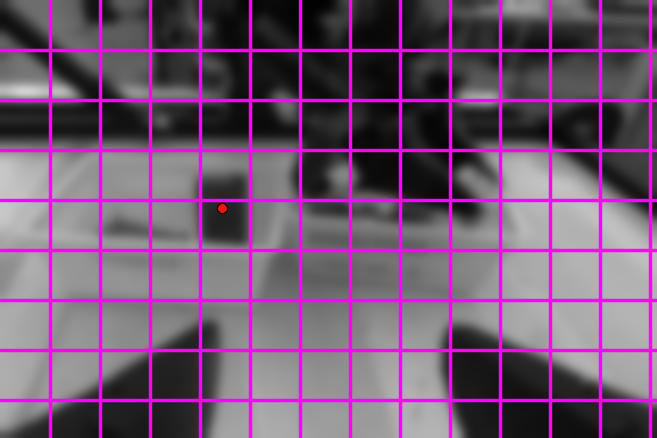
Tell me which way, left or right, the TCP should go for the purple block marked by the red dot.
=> left
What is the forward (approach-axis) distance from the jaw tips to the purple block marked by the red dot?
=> about 20.6 cm
